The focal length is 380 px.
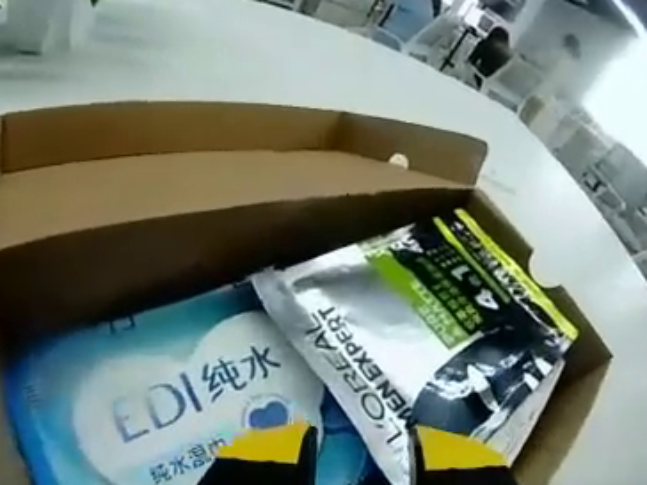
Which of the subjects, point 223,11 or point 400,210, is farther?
point 223,11

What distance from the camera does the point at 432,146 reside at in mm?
277

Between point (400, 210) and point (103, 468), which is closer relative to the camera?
point (103, 468)

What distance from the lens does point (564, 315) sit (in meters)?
0.20

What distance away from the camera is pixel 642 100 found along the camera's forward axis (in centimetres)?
307.6

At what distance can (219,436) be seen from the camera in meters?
0.12

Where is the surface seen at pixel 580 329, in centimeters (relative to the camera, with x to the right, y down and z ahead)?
(15.9, 5.4, 18.9)

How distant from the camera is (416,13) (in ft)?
6.94

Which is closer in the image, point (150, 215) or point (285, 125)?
point (150, 215)

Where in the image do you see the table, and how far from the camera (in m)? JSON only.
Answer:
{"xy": [311, 41], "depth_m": 0.664}

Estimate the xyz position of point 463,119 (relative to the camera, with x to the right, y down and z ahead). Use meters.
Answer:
(0.278, -0.253, 0.696)

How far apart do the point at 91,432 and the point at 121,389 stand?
0.02 meters

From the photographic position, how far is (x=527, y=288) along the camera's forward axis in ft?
0.66

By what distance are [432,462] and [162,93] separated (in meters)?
0.39

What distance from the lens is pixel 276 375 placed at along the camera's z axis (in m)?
0.15

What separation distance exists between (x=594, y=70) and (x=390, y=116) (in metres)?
5.12

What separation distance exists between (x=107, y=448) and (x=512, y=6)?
12.867 ft

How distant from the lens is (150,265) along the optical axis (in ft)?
0.44
